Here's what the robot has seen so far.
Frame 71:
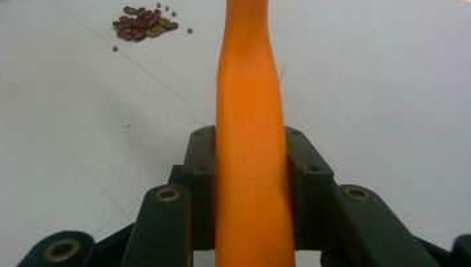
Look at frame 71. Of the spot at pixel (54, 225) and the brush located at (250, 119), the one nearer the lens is the brush located at (250, 119).
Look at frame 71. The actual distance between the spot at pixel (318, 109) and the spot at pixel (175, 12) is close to 179 millimeters.
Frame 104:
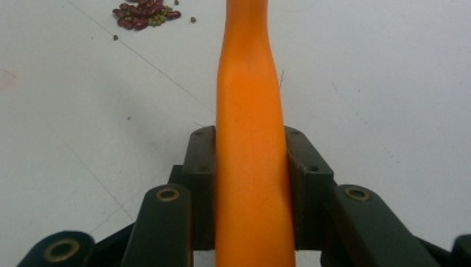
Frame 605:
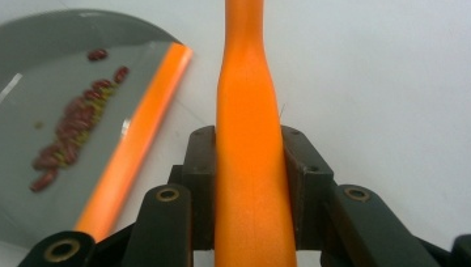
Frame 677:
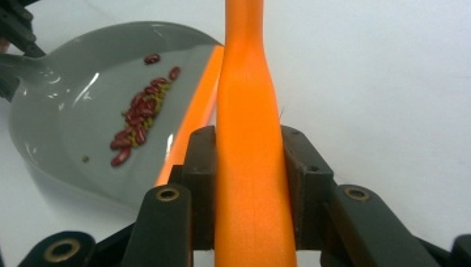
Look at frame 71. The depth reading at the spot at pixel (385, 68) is 264 millimeters.
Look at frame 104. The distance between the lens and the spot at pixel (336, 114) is 222 millimeters.
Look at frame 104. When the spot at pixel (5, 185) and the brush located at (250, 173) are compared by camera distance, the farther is the spot at pixel (5, 185).
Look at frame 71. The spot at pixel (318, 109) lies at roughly 235 millimeters from the camera.
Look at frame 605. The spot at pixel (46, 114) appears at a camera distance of 213 millimeters.
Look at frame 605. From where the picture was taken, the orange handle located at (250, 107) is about 101 millimeters away.
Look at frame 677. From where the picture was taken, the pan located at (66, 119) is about 250 millimeters away.
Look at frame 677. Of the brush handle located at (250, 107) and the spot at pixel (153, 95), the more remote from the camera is the spot at pixel (153, 95).
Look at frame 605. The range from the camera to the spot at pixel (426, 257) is 53 millimeters.
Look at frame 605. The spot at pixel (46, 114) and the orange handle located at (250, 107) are 189 millimeters apart.
